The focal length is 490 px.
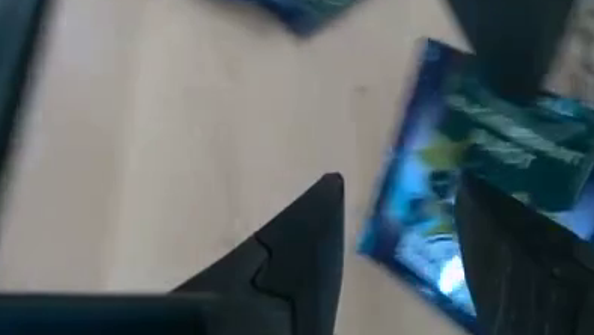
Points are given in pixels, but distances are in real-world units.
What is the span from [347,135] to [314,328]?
112 millimetres

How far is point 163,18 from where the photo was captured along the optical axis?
0.226 meters

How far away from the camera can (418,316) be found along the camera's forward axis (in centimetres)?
15.7

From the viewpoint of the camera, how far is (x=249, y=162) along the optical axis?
19.0cm

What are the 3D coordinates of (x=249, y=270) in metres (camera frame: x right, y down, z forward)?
(-0.006, 0.014, 0.067)

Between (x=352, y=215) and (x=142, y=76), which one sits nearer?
(x=352, y=215)

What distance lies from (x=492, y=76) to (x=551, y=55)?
1.5 cm

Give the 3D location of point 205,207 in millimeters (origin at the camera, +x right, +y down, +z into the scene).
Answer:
(-33, 14, 186)

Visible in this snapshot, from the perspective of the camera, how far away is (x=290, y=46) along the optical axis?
207 mm

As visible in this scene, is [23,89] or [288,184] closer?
[288,184]

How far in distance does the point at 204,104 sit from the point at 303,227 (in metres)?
0.133

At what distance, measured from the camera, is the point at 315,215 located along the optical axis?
0.281ft

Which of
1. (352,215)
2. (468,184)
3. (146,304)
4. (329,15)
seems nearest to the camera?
(146,304)

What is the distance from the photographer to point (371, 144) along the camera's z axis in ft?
0.598

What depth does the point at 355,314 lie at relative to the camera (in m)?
0.161

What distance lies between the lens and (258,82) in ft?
0.665

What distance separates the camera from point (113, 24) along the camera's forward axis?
23.0 cm

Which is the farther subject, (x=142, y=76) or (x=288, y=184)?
(x=142, y=76)

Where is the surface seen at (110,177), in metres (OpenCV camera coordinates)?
(-0.071, 0.003, 0.199)

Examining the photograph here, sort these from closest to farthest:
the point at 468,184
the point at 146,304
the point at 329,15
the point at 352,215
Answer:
the point at 146,304, the point at 468,184, the point at 352,215, the point at 329,15

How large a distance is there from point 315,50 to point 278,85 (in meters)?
0.022

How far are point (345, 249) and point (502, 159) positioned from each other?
2.69 inches

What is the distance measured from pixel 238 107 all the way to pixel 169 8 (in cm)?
6.6
